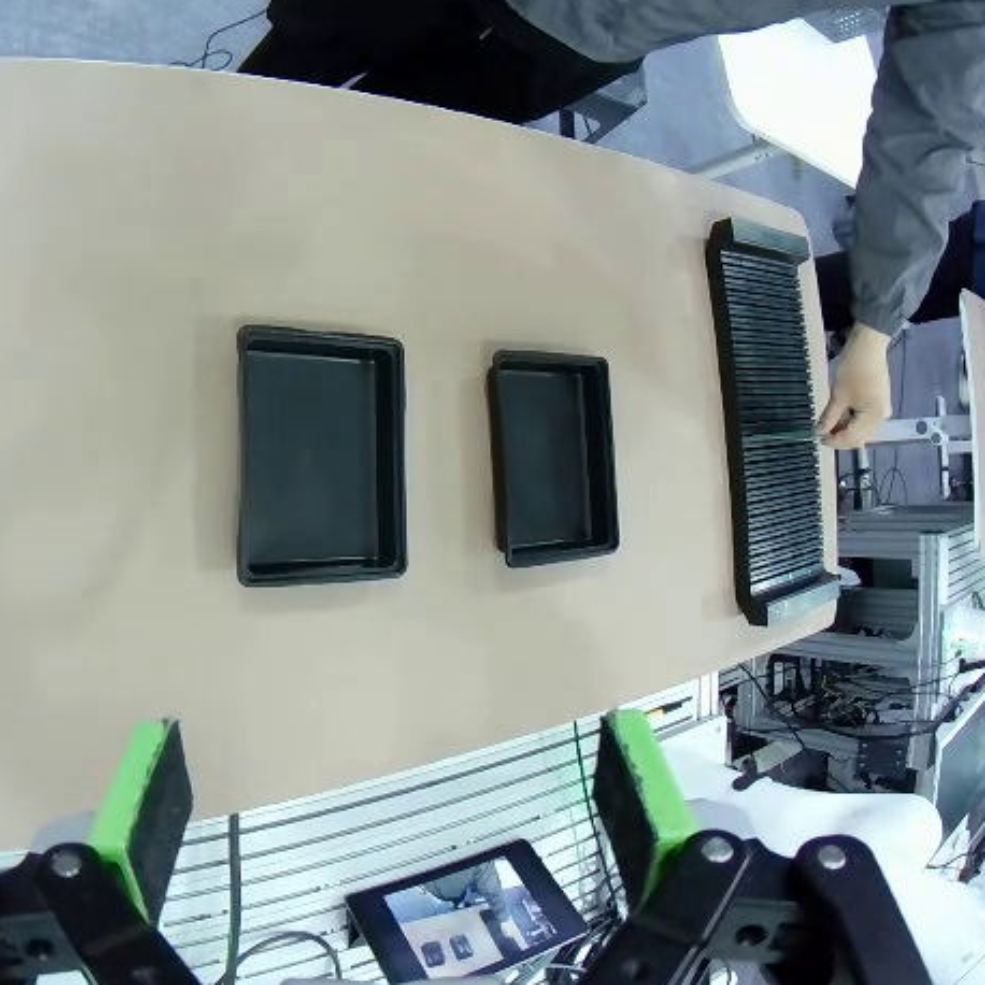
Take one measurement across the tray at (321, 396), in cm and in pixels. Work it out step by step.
Physical span ≈ 12.7 cm
Edge pixels: (241, 457), (403, 457)
Apparent span = 403 − 241 = 162 px
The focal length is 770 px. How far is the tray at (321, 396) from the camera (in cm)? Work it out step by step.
Depth = focal length × physical span / apparent span = 770 × 12.7 / 162 = 60.4 cm
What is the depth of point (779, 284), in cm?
88.6
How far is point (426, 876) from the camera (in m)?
0.80
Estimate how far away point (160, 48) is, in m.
1.37
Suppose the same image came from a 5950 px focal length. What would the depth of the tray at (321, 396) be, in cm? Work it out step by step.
Depth = focal length × physical span / apparent span = 5950 × 12.7 / 162 = 466.5 cm
